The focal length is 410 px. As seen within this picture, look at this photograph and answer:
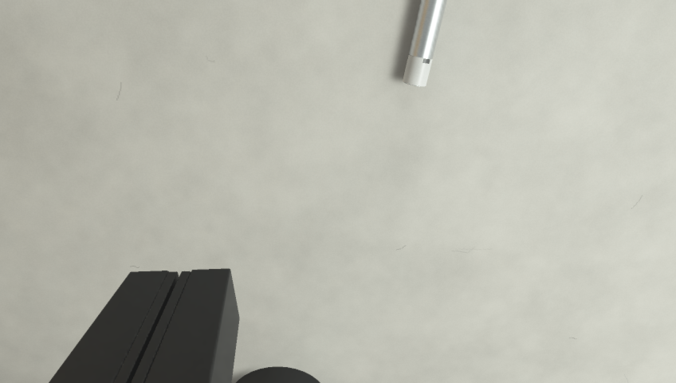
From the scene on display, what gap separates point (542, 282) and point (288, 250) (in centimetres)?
20.0

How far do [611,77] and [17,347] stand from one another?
1.575ft

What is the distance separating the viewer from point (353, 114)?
0.263m

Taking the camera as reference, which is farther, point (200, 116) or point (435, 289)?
point (435, 289)

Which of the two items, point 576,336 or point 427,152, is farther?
point 576,336

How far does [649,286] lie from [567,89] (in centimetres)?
18.7

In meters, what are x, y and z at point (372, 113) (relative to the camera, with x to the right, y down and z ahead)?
(0.022, -0.050, 0.264)

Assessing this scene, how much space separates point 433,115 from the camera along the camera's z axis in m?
0.266

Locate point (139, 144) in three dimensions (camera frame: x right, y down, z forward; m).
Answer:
(-0.129, -0.031, 0.266)

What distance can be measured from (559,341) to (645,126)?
188 mm

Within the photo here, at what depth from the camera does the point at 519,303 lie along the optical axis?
332mm

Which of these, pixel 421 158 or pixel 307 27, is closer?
pixel 307 27

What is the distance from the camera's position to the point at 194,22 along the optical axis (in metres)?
0.238

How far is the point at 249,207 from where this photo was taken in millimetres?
288

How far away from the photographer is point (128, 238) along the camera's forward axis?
0.966 feet

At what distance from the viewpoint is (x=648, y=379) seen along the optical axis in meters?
0.374

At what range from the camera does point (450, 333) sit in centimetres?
34.2
